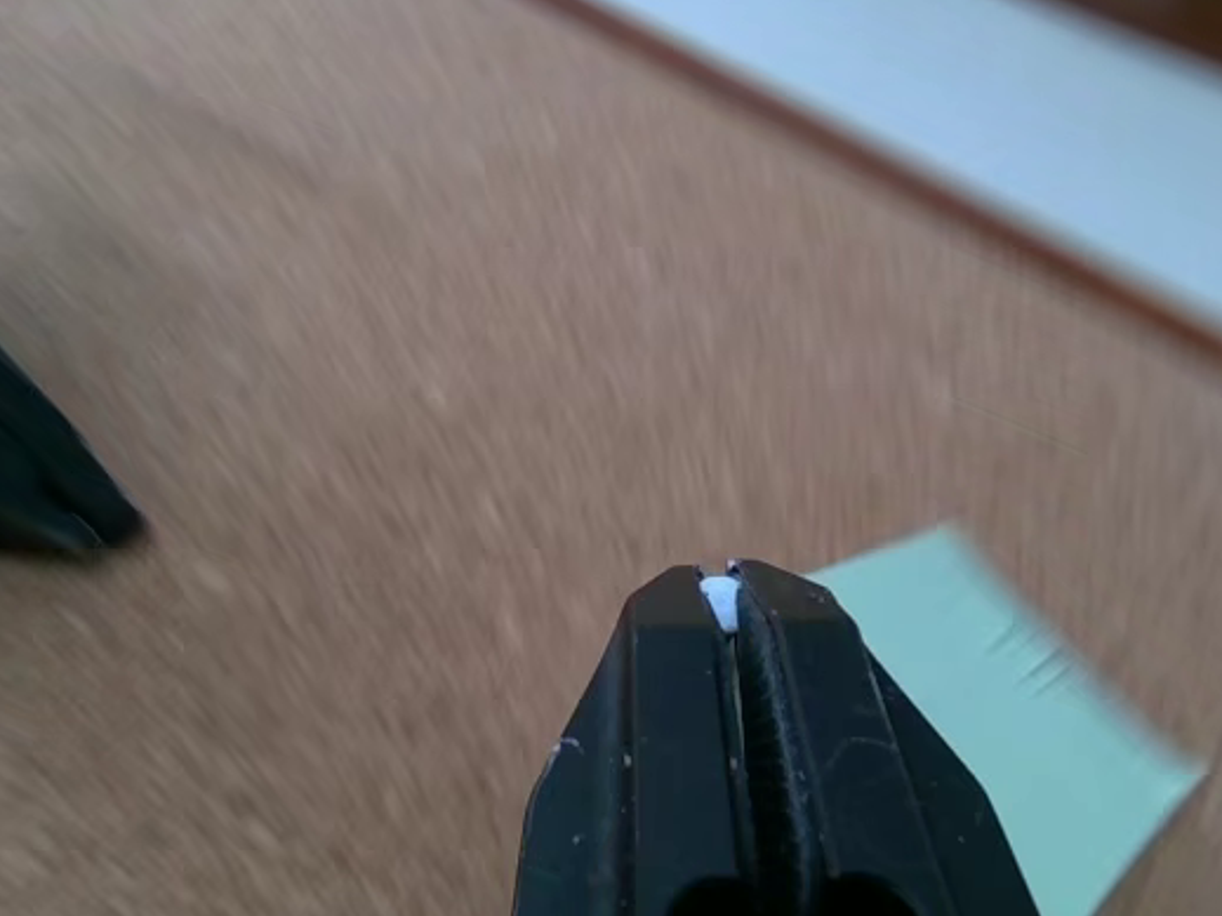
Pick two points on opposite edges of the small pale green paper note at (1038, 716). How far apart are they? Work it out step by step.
True size ≈ 5.9 cm
Endpoints: (918, 534), (1133, 860)
Size in the image = sqrt((1133 - 918)^2 + (860 - 534)^2) = 391 px
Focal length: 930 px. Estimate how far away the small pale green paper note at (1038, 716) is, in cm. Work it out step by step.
Distance from the camera = focal length * true size / size in the image = 930 * 5.9 / 391 = 14.0 cm
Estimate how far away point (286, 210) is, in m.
0.197
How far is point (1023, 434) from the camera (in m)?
0.184
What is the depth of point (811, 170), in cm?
24.8
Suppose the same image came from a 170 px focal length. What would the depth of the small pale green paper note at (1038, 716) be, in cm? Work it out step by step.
Distance from the camera = focal length * true size / size in the image = 170 * 5.9 / 391 = 2.6 cm
